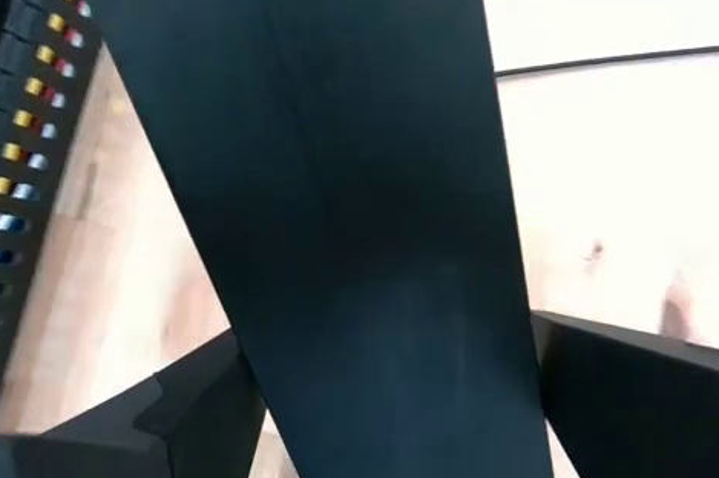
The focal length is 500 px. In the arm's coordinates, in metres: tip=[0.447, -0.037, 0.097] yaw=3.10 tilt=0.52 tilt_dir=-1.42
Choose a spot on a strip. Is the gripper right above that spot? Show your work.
Strip: at (347, 244)
Going straight down, the gripper lands at: (396, 331)
Offset right in the image ≈ -0.008 m
Offset up in the image ≈ 0.014 m
Image right, in the arm's axes = (cos(yaw), sin(yaw)) = (cos(3.10), sin(3.10)) = (-0.999, 0.042)
Image up, in the arm's axes = (-sin(yaw), cos(yaw)) = (-0.042, -0.999)
Move = offset right × image right + offset up × image up = -0.008 × (-0.999, 0.042) + 0.014 × (-0.042, -0.999) = (0.007, -0.014) m
Goal = tip + move = (0.447, -0.037) + (0.007, -0.014) = (0.454, -0.051) m
Length of the move = √(0.007² + (-0.014)²) = 0.016 m
Lined up (within 0.02 m)? 0.016 < 0.02, so yes
